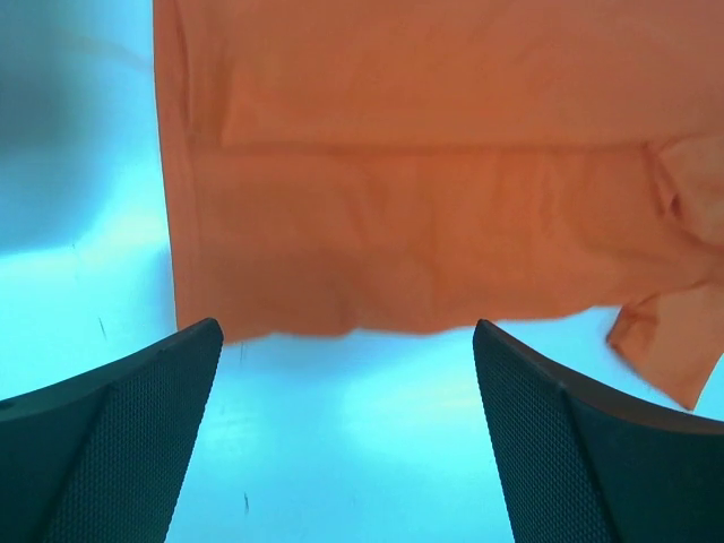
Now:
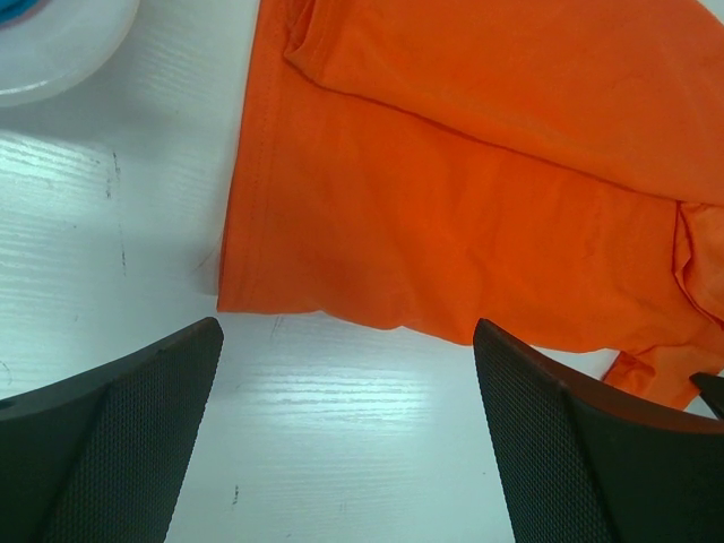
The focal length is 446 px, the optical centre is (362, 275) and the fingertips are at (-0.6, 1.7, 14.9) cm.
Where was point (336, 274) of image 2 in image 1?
[281, 299]
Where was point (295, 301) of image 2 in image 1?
[250, 330]
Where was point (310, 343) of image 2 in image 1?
[278, 361]
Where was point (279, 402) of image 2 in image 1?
[264, 415]
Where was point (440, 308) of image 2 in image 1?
[391, 306]
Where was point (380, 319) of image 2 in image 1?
[333, 327]
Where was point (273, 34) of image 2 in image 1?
[173, 118]
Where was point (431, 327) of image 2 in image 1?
[386, 324]
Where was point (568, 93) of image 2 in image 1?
[472, 81]
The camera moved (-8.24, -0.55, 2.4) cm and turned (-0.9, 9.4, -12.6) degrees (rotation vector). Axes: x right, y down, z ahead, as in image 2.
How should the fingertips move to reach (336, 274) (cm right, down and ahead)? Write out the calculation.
Match in image 1: (281, 299)
Lens distortion: small
With the camera's turn undone = (281, 299) rotated by (0.9, -9.4, 12.6) degrees = (200, 266)
Disparity in x = 200 - 336 = -136 px
Pixels from centre = 200 - 362 = -162 px
Depth = (focal length * move right - pixels from centre * move ahead) / disparity = (446 * (-8.24) - (-162) * 2.4) / (-136) = (-3675.04 - (-388.8)) / (-136) = -3286.24 / (-136) = 24.2 cm
Right of the camera = (x - centre x) * depth / focal length = (336 - 362) * 24.2 / 446 = -1.4 cm
Down from the camera = (y - centre y) * depth / focal length = (274 - 275) * 24.2 / 446 = -0.1 cm
From the fingertips = (right, down, depth) - fingertips = (-1.4, -0.1, 24.2) - (-0.6, 1.7, 14.9) = (-0.8, -1.8, 9.3) cm
Would the fingertips close on that exact spot? no
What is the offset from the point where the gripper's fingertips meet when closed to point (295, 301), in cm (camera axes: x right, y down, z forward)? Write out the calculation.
Match in image 1: (250, 330)
Lens distortion: small
With the camera's turn undone = (250, 330) rotated by (0.9, -9.4, 12.6) degrees = (160, 290)
Disparity in x = 160 - 295 = -135 px
Pixels from centre = 160 - 362 = -202 px
Depth = (focal length * move right - pixels from centre * move ahead) / disparity = (446 * (-8.24) - (-202) * 2.4) / (-135) = (-3675.04 - (-484.8)) / (-135) = -3190.24 / (-135) = 23.6 cm
Right of the camera = (x - centre x) * depth / focal length = (295 - 362) * 23.6 / 446 = -3.5 cm
Down from the camera = (y - centre y) * depth / focal length = (301 - 275) * 23.6 / 446 = 1.4 cm
From the fingertips = (right, down, depth) - fingertips = (-3.5, 1.4, 23.6) - (-0.6, 1.7, 14.9) = (-2.9, -0.3, 8.7) cm
Would the fingertips close on that exact spot? no
